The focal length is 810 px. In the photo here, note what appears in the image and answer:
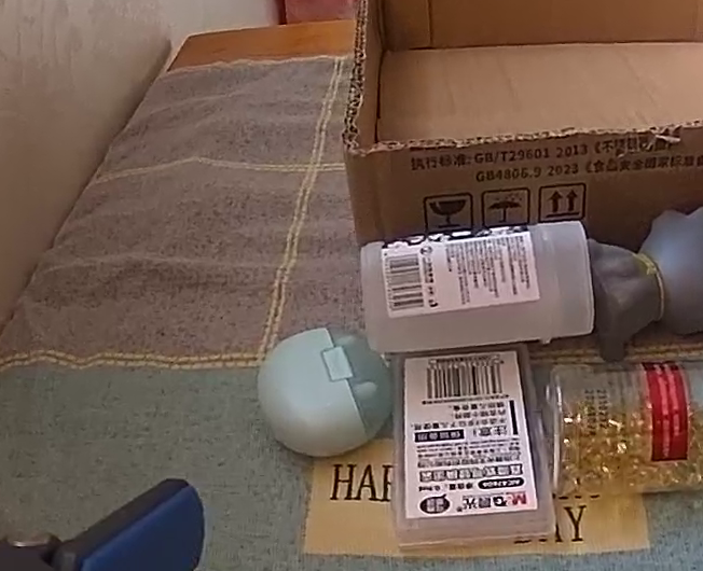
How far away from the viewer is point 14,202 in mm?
409

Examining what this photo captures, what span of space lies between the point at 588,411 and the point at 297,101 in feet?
1.09

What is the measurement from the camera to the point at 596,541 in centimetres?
26.0

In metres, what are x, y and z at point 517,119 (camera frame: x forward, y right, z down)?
(0.453, 0.094, -0.097)

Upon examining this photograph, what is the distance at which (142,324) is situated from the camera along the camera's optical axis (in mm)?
375

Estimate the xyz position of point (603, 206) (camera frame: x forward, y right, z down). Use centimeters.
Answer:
(33.3, 10.8, -3.5)

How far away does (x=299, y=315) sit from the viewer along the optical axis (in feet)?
1.21

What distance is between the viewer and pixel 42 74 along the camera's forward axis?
1.436 feet

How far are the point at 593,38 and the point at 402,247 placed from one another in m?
0.32

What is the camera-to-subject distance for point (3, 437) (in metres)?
0.33

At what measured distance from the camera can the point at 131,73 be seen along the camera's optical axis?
1.884 feet

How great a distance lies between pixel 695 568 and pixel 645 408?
61 millimetres

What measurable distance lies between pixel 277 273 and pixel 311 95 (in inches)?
7.11

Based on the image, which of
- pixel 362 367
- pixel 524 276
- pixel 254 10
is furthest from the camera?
pixel 254 10

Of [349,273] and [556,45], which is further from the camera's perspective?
[556,45]

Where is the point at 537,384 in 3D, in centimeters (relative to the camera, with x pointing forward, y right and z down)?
(31.6, 7.4, 4.0)

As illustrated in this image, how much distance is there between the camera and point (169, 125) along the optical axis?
0.52 m

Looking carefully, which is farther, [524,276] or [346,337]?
[346,337]

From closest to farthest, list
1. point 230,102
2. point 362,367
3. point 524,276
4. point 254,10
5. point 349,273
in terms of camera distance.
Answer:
point 524,276, point 362,367, point 349,273, point 230,102, point 254,10

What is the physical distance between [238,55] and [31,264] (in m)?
0.26

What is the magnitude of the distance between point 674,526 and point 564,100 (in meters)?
0.29

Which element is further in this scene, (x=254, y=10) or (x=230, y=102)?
(x=254, y=10)

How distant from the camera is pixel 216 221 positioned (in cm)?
42.3
